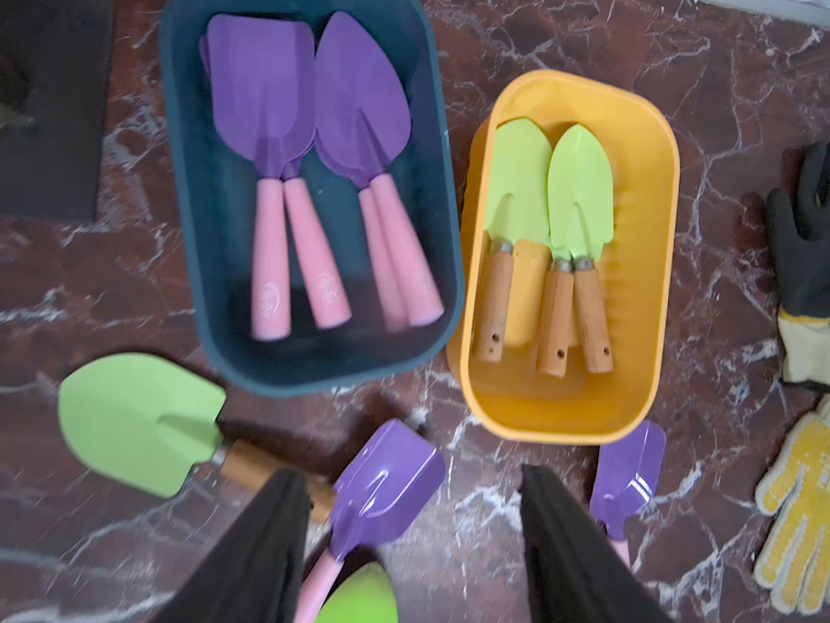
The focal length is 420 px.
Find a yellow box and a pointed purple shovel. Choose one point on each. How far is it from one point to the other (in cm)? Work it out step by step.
Yellow box: at (587, 410), depth: about 33.9 cm
Pointed purple shovel: at (362, 109), depth: about 30.7 cm
Offset in the image plane: about 28.0 cm
Depth offset = 33.9 - 30.7 = 3.2 cm
Distance = sqrt(offset in the image plane^2 + depth offset^2) = sqrt(28.0^2 + 3.2^2) = 28.2 cm
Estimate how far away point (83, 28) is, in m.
0.282
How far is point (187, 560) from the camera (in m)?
0.296
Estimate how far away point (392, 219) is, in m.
0.301
